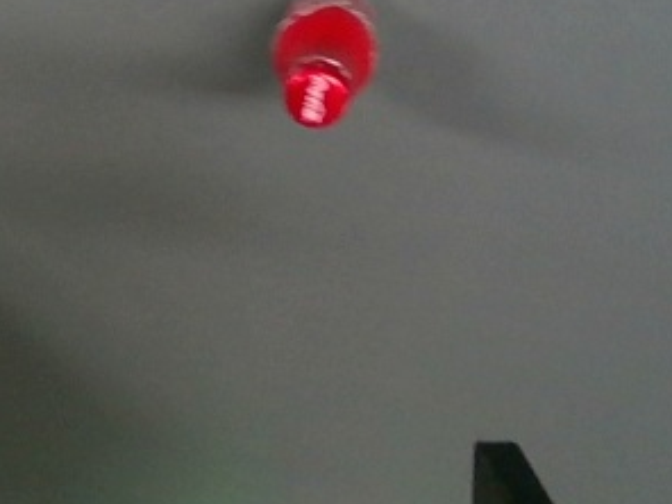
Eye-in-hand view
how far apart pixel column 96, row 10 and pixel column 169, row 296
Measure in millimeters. 210 mm
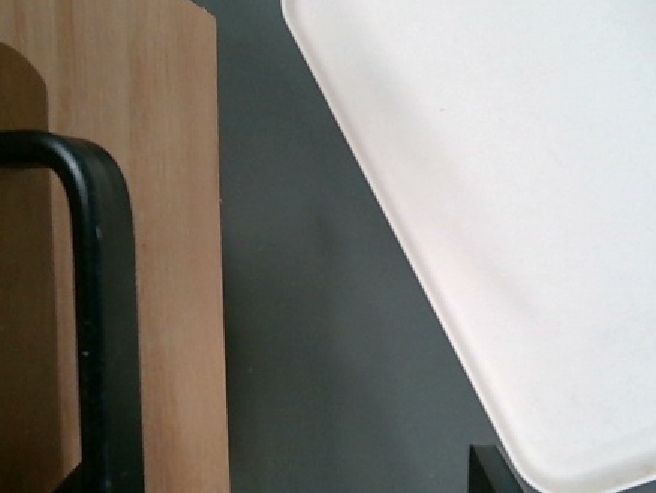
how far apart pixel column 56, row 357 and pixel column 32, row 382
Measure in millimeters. 9 mm
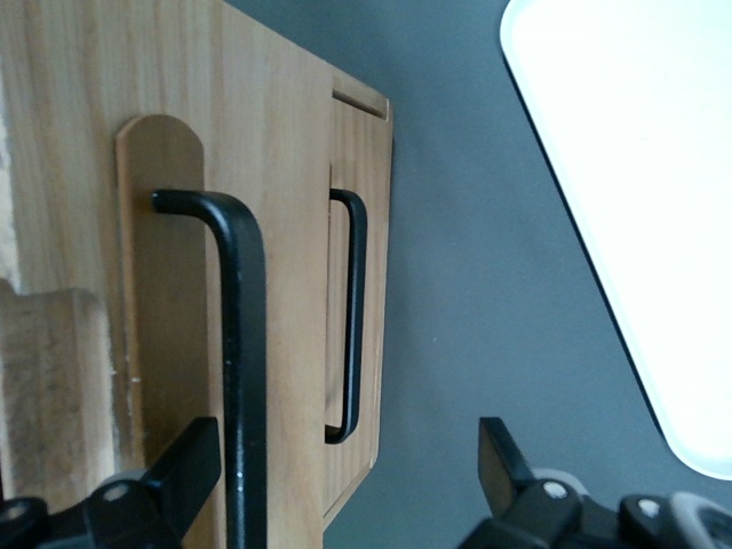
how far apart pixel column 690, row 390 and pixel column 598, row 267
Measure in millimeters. 110 mm
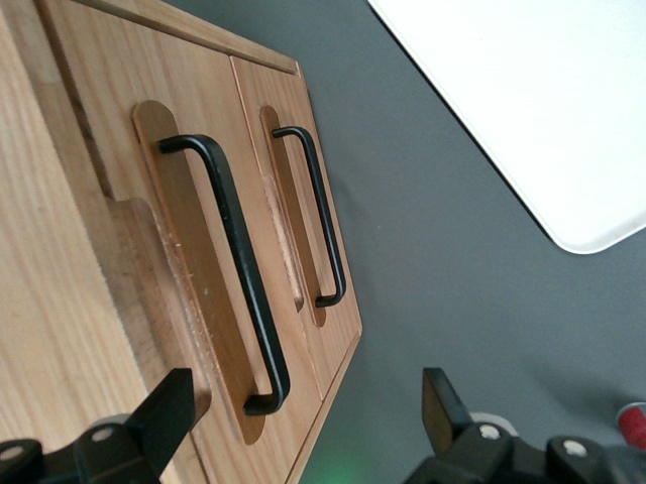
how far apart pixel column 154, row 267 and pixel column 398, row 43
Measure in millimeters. 349 mm
